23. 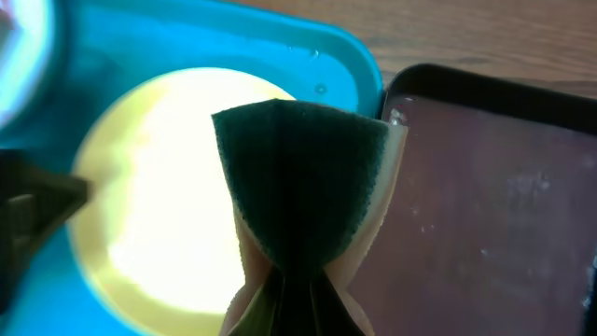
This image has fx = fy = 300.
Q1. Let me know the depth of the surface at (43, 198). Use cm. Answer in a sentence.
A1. It's roughly 16.0 centimeters from the lens.

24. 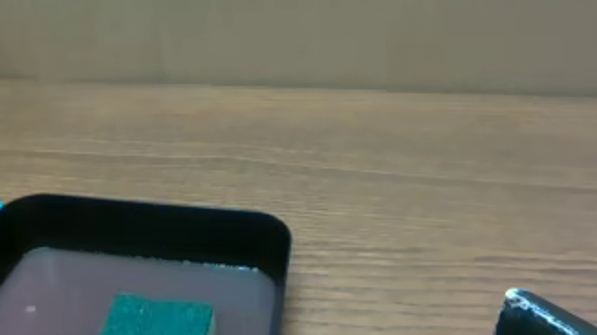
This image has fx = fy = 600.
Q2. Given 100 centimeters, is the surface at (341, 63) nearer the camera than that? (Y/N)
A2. Y

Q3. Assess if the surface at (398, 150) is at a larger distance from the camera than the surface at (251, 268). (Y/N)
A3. Y

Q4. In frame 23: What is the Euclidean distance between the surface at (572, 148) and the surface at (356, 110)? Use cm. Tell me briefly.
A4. 15.7 centimeters

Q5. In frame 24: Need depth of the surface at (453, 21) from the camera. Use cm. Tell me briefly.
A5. Estimated at 58.6 centimeters.

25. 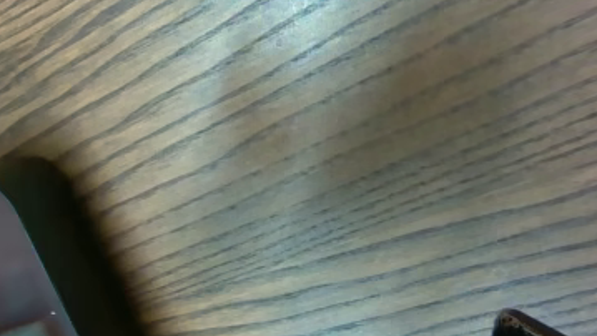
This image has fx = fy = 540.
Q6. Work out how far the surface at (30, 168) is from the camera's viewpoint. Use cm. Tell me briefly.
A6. About 19.6 centimeters from the camera.

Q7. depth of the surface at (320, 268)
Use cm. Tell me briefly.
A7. About 20.7 centimeters.

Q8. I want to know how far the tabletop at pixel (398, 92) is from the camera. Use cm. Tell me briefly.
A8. Looks like 18.5 centimeters.

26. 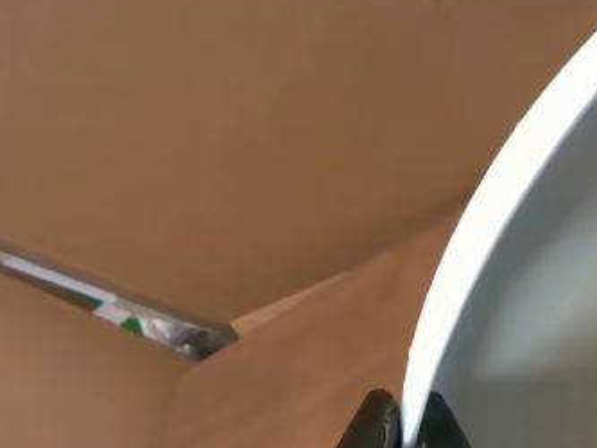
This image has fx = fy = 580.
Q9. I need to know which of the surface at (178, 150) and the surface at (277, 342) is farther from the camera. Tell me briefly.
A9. Probably the surface at (277, 342).

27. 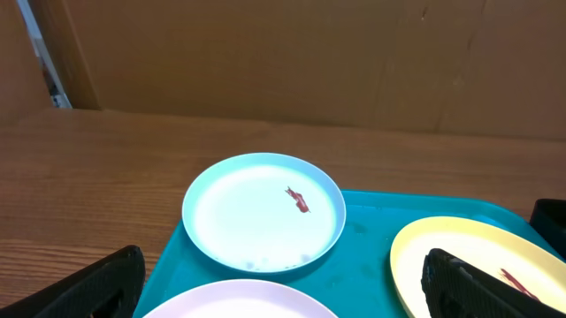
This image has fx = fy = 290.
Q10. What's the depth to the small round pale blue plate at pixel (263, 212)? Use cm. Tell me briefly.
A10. Somewhere near 34.7 centimeters.

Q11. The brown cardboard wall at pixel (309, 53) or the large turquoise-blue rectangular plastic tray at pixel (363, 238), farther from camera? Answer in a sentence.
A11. The brown cardboard wall is the more distant one.

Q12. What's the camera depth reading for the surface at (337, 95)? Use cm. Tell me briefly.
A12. Roughly 58.5 centimeters from the viewpoint.

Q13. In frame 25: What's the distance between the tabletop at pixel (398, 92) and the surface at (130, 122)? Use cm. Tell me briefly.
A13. About 9.8 centimeters.

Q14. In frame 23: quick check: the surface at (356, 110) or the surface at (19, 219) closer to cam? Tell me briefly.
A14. Closer: the surface at (19, 219)

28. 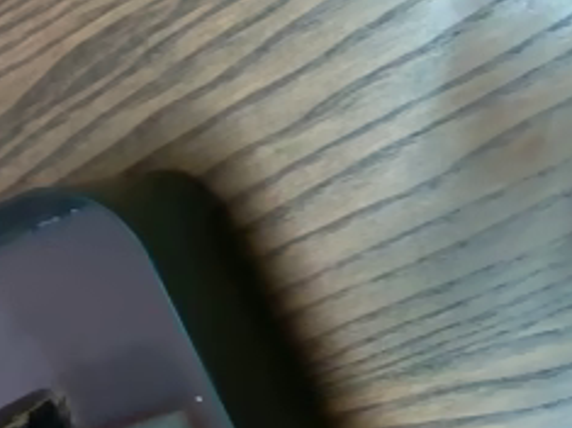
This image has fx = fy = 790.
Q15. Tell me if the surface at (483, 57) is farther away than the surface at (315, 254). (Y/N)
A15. N

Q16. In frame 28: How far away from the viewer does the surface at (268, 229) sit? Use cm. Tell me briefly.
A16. Looks like 22.5 centimeters.

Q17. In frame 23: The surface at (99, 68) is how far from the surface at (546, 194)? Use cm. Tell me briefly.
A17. 33.7 centimeters

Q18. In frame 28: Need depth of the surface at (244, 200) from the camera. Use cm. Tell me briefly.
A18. Depth: 22.5 centimeters.

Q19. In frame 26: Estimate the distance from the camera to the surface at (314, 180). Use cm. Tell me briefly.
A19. Around 68.5 centimeters.

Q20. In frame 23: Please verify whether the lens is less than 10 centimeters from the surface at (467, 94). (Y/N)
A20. N

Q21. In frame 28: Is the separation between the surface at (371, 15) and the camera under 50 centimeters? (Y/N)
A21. Y

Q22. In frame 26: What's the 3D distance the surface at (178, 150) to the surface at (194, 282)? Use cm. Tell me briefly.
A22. Somewhere around 28.1 centimeters.

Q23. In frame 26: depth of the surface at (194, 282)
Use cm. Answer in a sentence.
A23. It's 89.6 centimeters away.

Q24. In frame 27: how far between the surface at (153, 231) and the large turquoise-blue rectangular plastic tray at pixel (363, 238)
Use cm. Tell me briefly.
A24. Straight line: 23.8 centimeters.

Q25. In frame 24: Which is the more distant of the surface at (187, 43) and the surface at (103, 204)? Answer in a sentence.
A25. The surface at (187, 43) sits farther back.

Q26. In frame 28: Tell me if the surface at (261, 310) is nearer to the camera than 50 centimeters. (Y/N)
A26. Y

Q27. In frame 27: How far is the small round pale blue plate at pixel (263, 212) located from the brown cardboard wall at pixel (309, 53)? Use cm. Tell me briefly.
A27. Roughly 34.0 centimeters in a straight line.

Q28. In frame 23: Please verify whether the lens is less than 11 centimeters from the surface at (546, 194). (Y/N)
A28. N

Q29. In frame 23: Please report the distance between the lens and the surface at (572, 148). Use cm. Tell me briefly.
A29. About 21.3 centimeters from the camera.

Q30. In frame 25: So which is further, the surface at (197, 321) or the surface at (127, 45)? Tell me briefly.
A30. The surface at (197, 321), I'd say.

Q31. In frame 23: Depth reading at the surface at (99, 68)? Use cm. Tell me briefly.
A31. About 22.2 centimeters from the camera.

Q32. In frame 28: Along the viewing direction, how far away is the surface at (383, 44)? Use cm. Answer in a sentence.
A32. I'd estimate 19.3 centimeters.

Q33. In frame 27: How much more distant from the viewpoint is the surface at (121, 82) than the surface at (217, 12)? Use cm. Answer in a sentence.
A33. The surface at (121, 82) is 10.6 centimeters farther back.

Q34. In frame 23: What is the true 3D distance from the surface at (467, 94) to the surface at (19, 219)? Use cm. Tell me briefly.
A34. 27.0 centimeters

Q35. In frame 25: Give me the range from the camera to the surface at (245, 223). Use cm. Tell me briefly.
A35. Looks like 20.5 centimeters.

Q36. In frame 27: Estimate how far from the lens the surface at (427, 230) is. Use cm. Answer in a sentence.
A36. The surface at (427, 230) sits about 32.7 centimeters away.

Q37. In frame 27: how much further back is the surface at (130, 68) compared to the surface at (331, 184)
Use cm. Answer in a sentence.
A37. The surface at (130, 68) sits 24.9 centimeters further back.

